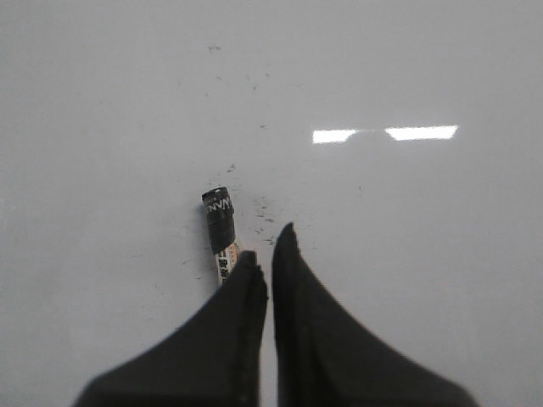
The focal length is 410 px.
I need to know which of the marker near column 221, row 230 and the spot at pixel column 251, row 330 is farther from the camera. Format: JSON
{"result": "marker near column 221, row 230"}
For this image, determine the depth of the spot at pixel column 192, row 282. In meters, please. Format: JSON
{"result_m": 0.332}
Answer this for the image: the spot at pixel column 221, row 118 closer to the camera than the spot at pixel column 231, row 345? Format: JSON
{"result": false}
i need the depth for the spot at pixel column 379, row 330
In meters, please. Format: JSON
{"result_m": 0.335}
